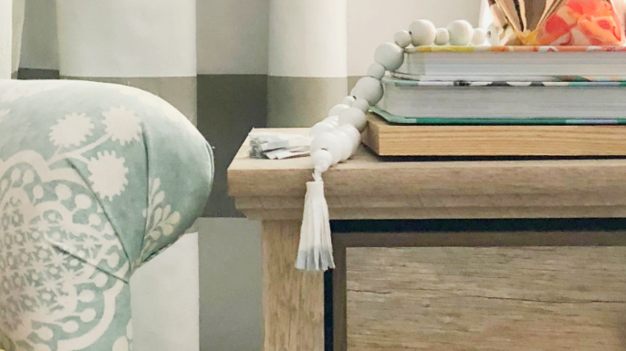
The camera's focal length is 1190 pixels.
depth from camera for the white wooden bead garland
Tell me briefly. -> Its depth is about 0.787 metres.
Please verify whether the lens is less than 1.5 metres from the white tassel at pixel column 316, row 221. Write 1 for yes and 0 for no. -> 1
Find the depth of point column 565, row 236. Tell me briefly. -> Around 0.739 metres.
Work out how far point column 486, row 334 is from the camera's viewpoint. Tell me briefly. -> I'd say 0.742 metres.
